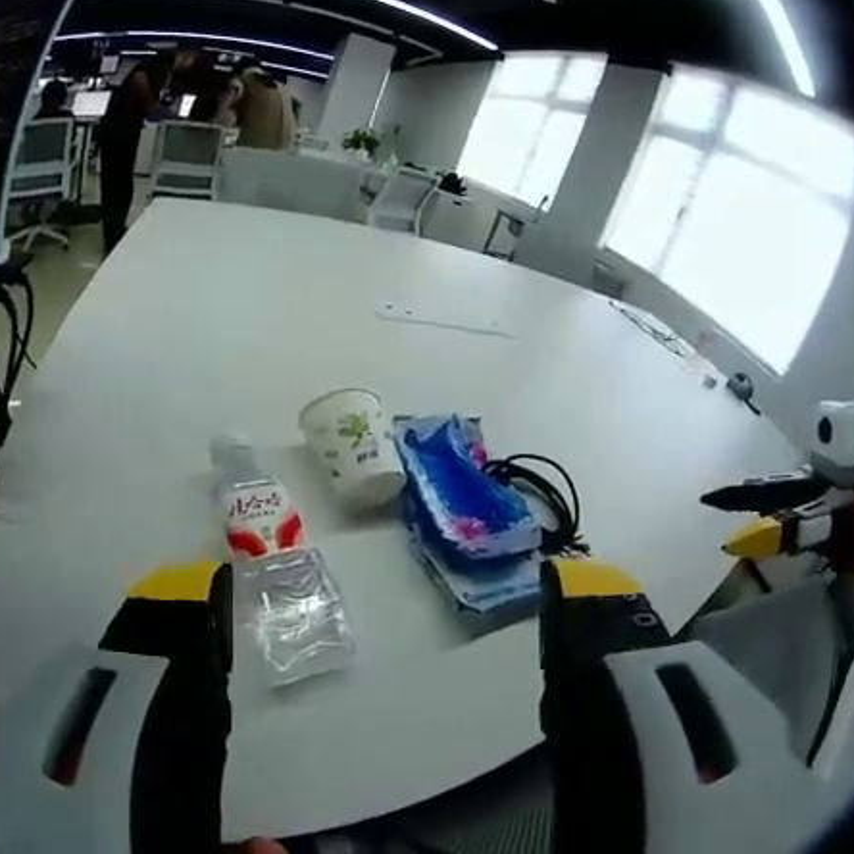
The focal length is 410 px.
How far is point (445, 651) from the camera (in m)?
0.235
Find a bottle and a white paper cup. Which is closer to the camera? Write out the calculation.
Bottle: pixel (262, 518), depth ≈ 21.9 cm
White paper cup: pixel (347, 429), depth ≈ 30.6 cm
Depths: 21.9 < 30.6
Answer: bottle
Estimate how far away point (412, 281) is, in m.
0.826
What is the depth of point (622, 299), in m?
2.534
